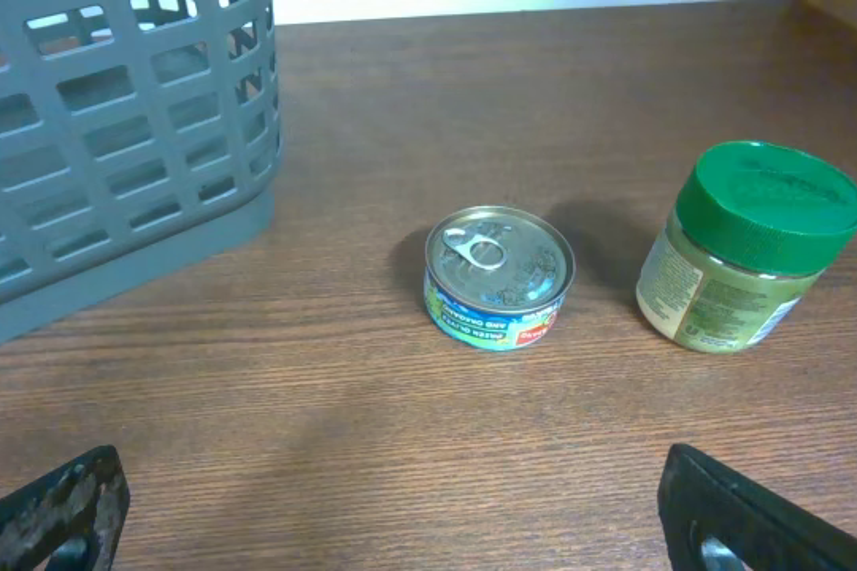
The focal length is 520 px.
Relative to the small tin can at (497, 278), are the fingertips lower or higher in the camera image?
Lower

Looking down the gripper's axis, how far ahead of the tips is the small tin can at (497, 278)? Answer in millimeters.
165 mm

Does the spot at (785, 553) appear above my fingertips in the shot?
No

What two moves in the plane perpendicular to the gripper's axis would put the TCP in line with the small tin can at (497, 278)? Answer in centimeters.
4.9 cm to the right, then 3.4 cm down

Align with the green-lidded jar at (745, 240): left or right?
Right

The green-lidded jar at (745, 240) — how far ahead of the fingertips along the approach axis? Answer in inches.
5.1 in

